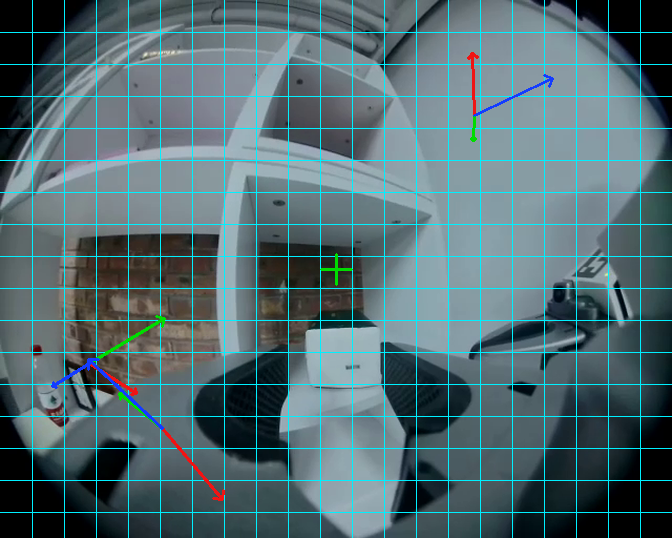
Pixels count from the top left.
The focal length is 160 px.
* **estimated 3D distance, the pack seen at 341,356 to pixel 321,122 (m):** 0.537
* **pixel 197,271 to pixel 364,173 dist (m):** 0.439
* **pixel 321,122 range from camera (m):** 0.344
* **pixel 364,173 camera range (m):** 0.179
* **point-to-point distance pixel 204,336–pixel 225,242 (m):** 0.379
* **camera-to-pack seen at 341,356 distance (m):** 0.165
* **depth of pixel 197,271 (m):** 0.331
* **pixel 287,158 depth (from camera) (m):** 0.139
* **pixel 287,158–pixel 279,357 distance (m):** 0.177
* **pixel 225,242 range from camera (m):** 0.112
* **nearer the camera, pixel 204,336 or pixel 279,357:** pixel 279,357
